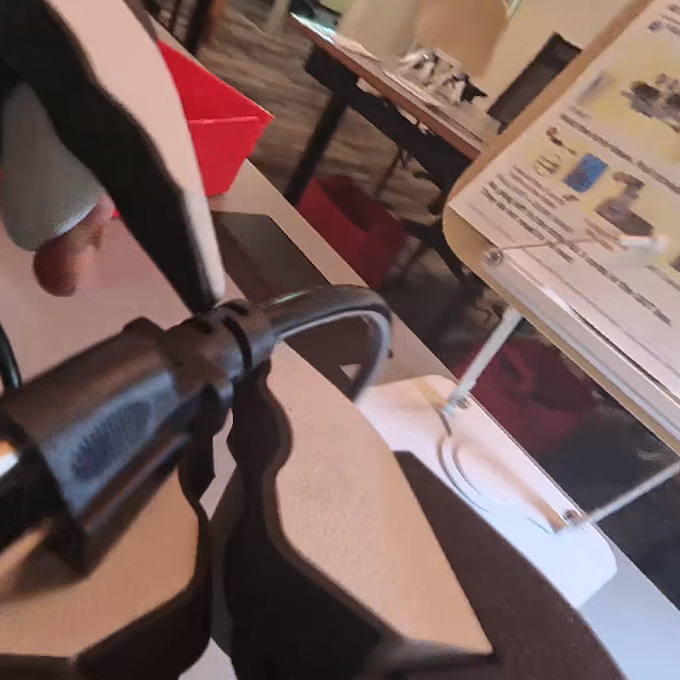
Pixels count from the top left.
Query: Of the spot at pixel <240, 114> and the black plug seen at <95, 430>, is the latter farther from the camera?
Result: No.
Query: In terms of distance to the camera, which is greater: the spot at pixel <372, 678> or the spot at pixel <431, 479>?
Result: The spot at pixel <431, 479>.
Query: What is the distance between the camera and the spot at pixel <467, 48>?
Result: Approx. 2046 mm.
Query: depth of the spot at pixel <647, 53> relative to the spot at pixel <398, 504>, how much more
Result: Approx. 330 mm.
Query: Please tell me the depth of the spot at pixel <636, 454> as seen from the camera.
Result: Approx. 2427 mm.
